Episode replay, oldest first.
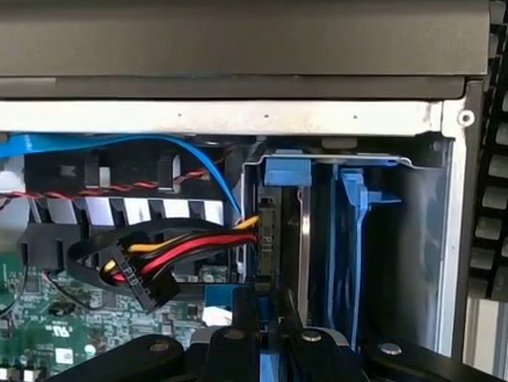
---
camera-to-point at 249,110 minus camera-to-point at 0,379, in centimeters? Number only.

-17.5

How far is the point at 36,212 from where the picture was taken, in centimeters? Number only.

23.7

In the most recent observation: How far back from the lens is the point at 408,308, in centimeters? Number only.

20.2

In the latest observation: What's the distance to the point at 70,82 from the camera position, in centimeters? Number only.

15.0

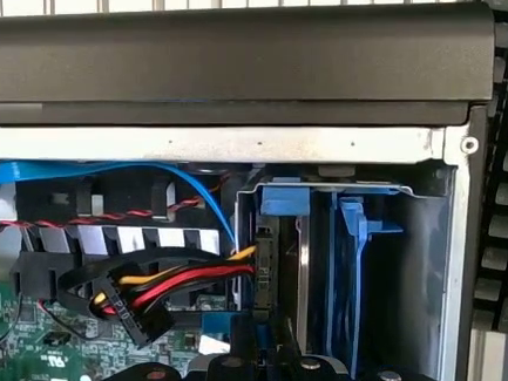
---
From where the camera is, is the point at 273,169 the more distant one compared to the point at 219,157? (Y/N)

Y

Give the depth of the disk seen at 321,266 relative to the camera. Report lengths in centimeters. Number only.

20.3

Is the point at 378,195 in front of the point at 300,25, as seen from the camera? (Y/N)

N

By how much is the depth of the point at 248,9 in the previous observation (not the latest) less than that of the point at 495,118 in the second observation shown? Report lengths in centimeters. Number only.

13.3

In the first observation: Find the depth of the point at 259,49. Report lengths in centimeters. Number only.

14.3

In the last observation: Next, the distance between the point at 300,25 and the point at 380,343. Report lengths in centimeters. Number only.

14.4

